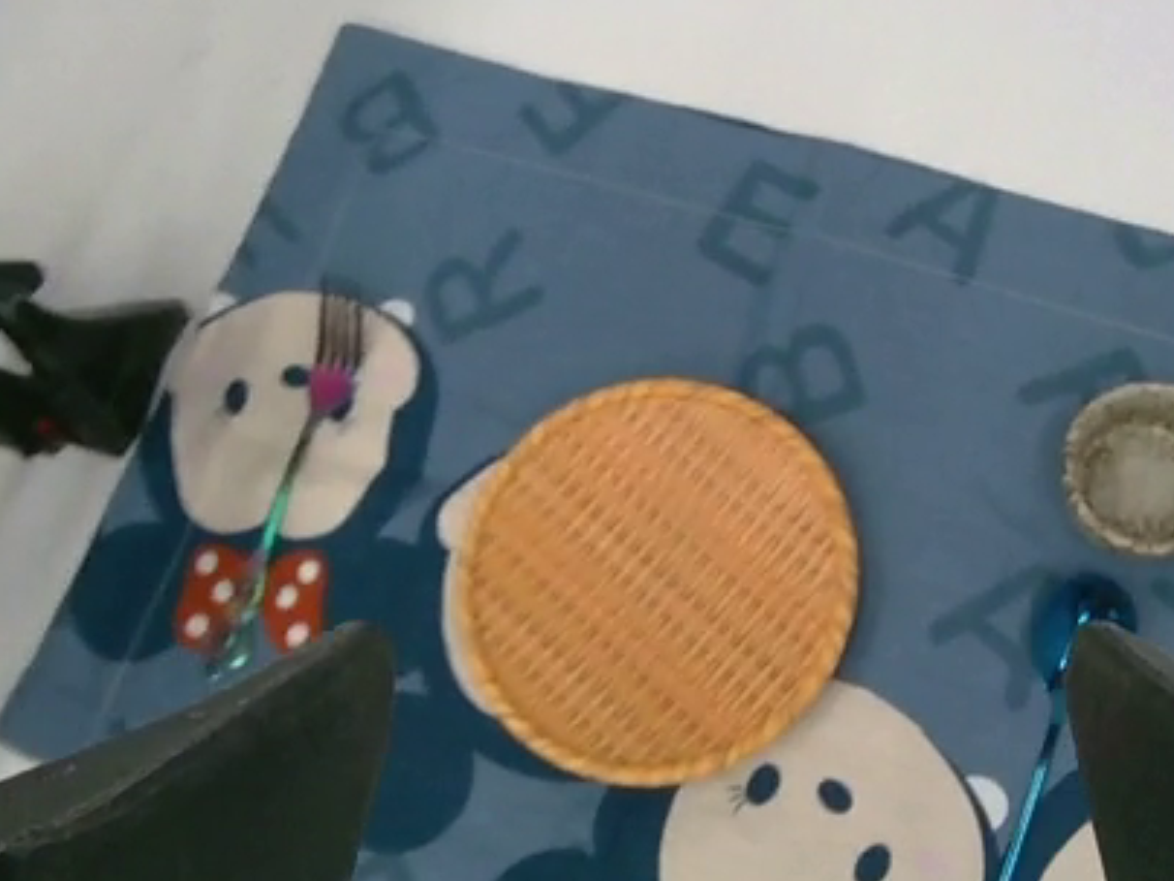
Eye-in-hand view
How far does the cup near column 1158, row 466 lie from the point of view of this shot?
489 millimeters
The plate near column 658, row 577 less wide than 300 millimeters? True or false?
true
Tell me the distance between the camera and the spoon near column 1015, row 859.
460 millimeters
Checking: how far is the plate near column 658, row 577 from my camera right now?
511 millimeters
